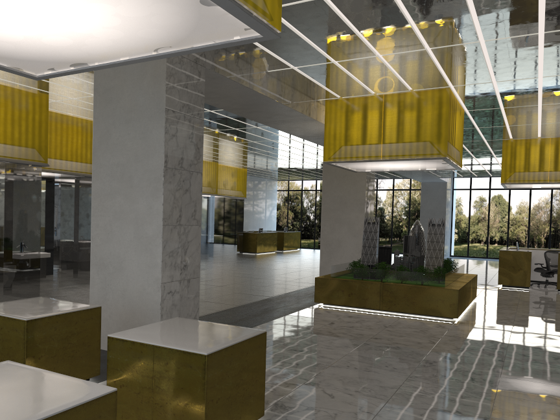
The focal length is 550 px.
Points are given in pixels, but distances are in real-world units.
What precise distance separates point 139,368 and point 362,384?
4.35 meters

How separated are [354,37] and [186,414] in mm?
7912

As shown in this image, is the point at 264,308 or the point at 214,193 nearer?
the point at 264,308

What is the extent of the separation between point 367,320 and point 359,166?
4.94m

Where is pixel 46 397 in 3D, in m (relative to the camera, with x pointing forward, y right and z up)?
(3.75, -1.68, -1.38)

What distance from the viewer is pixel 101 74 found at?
988 cm

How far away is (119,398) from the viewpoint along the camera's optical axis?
232 inches

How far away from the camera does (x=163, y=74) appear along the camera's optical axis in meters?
9.38

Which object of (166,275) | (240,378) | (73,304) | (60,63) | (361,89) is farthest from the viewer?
(361,89)

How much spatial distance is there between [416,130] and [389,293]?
4.37 meters

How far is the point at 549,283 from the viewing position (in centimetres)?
2604

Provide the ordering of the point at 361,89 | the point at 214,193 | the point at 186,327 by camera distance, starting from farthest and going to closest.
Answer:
the point at 214,193 → the point at 361,89 → the point at 186,327

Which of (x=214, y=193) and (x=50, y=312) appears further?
(x=214, y=193)

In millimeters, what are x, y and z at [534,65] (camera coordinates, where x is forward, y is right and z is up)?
(13675, 5173, 3022)

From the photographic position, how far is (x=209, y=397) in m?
5.57

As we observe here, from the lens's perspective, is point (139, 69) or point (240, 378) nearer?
point (240, 378)

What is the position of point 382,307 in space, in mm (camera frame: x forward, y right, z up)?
(16300, 2670, -2685)

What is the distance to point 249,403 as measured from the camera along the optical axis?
6.48 metres

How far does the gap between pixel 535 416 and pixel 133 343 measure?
557 centimetres

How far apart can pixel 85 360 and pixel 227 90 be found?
23.6 ft

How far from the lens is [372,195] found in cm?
2314

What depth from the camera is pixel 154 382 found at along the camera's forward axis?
5.72 m

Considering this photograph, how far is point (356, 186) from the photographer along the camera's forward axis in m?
22.3
